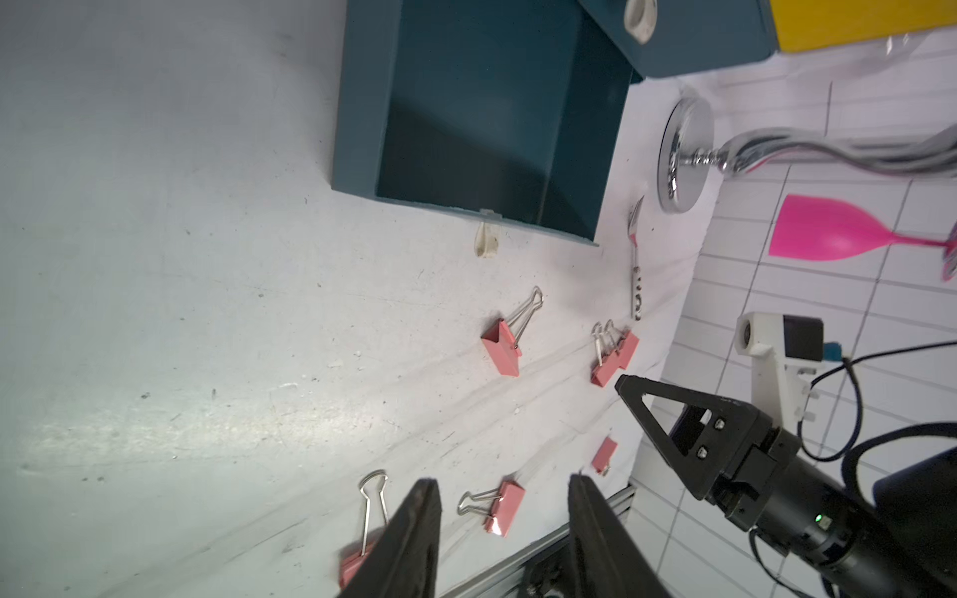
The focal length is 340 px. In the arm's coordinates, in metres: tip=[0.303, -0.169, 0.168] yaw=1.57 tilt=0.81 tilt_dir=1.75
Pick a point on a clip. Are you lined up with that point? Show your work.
Clip: at (500, 341)
Where the gripper would land if lowered straight down: (308, 330)
Error right in the picture: about 0.145 m
Error up in the picture: about -0.052 m
Picture right, in the arm's axes = (cos(yaw), sin(yaw)) = (cos(1.57), sin(1.57)) = (0.001, 1.000)
Picture up, in the arm's axes = (-sin(yaw), cos(yaw)) = (-1.000, 0.001)
Move = error right * picture right + error up * picture up = 0.145 * (0.001, 1.000) + (-0.052) * (-1.000, 0.001) = (0.052, 0.145) m
Target = tip + move = (0.303, -0.169) + (0.052, 0.145) = (0.355, -0.024) m
Length of the move = sqrt(0.052^2 + 0.145^2) = 0.154 m
Lined up (within 0.02 m)? 0.154 >= 0.02, so no
